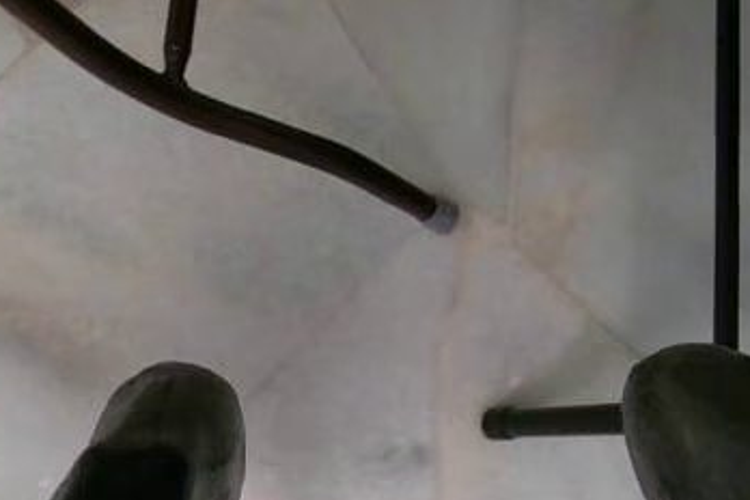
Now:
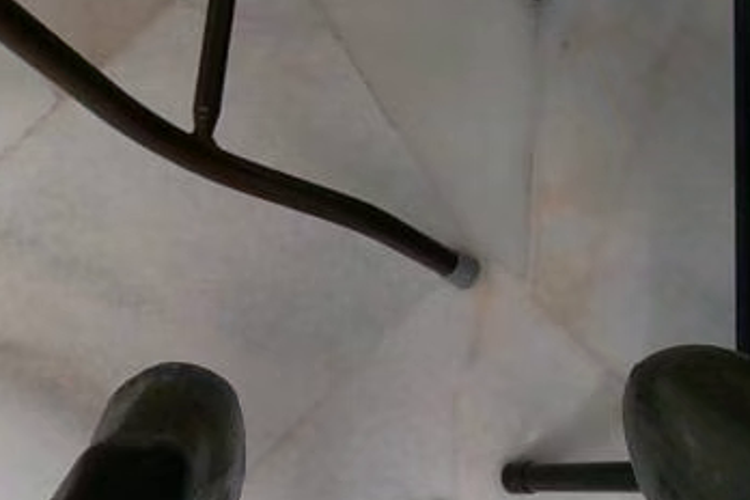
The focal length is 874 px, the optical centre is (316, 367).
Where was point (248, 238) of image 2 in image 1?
[225, 185]
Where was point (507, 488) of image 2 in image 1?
[488, 434]
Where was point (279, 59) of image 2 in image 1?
[254, 1]
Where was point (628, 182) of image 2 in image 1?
[609, 125]
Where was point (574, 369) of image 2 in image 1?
[554, 315]
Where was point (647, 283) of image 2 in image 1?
[628, 227]
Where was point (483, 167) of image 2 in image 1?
[463, 110]
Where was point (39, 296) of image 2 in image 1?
[13, 246]
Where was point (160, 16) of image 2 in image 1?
out of view
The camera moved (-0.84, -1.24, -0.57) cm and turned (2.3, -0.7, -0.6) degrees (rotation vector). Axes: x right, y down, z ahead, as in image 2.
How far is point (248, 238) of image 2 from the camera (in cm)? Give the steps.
Same point in image 1: (225, 185)
Lens distortion: small
Without the rotation = (225, 185) rotated by (-2.3, 0.7, 0.6) degrees = (238, 221)
Disparity in y = 221 - 238 = -17 px
Pixels from centre = 221 - 367 = -146 px
Depth = (focal length * move down - pixels from centre * move ahead) / disparity = (874 * (-1.24) - (-146) * (-0.57)) / (-17) = (-1083.76 - 83.22) / (-17) = -1166.98 / (-17) = 68.6 cm
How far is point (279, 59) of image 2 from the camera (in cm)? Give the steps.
Same point in image 1: (254, 1)
Lens distortion: small
Without the rotation = (254, 1) rotated by (-2.3, 0.7, 0.6) degrees = (269, 41)
Disparity in y = 41 - 59 = -18 px
Pixels from centre = 41 - 367 = -326 px
Depth = (focal length * move down - pixels from centre * move ahead) / disparity = (874 * (-1.24) - (-326) * (-0.57)) / (-18) = (-1083.76 - 185.82) / (-18) = -1269.58 / (-18) = 70.5 cm
